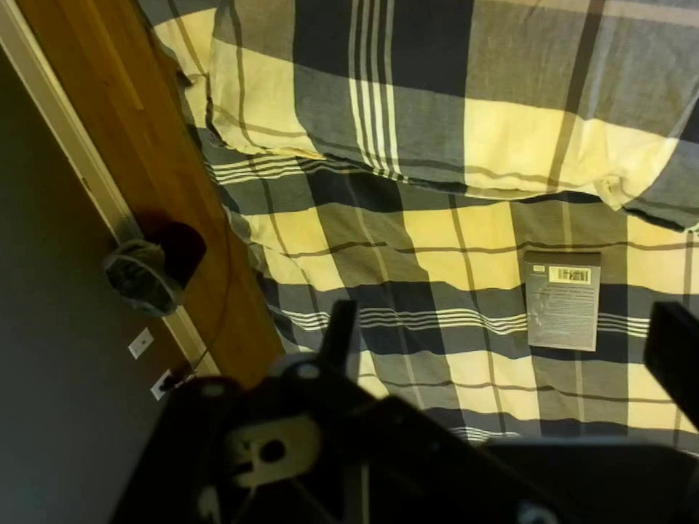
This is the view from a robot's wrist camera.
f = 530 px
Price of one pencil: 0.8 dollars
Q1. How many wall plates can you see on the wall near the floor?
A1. There are two wall plates.

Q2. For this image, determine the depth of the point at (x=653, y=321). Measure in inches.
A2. about 5.9 inches

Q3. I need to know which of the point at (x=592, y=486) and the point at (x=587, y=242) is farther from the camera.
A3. the point at (x=587, y=242)

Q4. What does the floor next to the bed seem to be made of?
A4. Wood

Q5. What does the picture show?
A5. It shows a bed with plaid bedding and a pillow, a grey book or box lying on it, and a strip of wooden floor and a wall beside it, with dark gripper parts in front.

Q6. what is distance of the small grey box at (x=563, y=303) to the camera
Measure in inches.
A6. about 30.8 inches

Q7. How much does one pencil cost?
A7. One pencil costs 0.8 dollars.

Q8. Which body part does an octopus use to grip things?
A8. An octopus grips things with the suckers on its arms.

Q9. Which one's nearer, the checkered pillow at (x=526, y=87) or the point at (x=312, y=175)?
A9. the checkered pillow at (x=526, y=87)

